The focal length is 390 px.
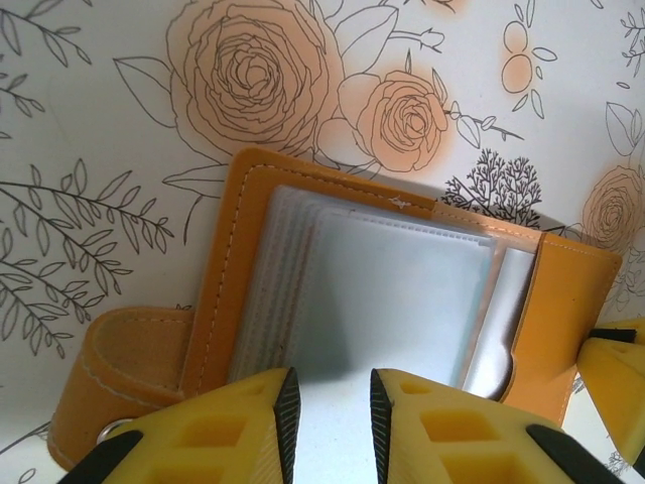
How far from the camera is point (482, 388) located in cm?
13.7

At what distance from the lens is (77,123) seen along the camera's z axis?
0.251 ft

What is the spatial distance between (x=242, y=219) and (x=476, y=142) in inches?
2.92

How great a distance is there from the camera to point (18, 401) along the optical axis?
83mm

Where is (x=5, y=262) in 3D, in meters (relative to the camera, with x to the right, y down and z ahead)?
(-0.063, 0.004, 0.077)

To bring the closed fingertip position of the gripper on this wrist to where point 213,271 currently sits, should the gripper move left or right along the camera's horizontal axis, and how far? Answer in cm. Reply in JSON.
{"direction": "left", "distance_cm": 2.8}

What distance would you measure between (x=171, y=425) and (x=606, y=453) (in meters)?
0.223

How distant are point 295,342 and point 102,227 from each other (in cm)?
5.1

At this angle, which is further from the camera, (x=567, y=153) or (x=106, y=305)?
(x=567, y=153)

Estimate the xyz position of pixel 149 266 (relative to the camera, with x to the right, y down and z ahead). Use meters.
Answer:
(-0.040, 0.005, 0.088)

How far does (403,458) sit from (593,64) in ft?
0.459

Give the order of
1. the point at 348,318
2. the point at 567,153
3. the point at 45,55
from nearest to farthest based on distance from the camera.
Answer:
the point at 45,55 < the point at 348,318 < the point at 567,153

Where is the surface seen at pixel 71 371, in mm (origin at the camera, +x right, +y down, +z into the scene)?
(-56, 29, 86)

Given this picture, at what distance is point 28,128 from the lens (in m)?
0.074

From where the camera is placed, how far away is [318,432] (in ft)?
0.351

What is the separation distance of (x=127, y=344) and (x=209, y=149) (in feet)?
0.155

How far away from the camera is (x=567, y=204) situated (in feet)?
0.463

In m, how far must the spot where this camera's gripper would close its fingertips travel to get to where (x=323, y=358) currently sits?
0.009

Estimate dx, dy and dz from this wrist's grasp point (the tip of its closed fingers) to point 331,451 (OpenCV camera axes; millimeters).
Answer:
(0, 25, 17)

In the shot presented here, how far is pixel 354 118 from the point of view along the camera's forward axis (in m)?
0.100

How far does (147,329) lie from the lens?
0.292ft

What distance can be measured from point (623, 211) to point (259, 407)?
16.2cm

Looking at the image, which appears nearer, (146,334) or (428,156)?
(146,334)

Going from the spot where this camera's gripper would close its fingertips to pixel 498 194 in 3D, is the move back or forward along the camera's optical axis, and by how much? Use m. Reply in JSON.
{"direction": "forward", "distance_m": 0.032}

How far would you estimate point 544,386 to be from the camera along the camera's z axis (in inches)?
5.96

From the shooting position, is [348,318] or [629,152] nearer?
[348,318]

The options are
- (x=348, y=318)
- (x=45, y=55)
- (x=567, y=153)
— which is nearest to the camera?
(x=45, y=55)
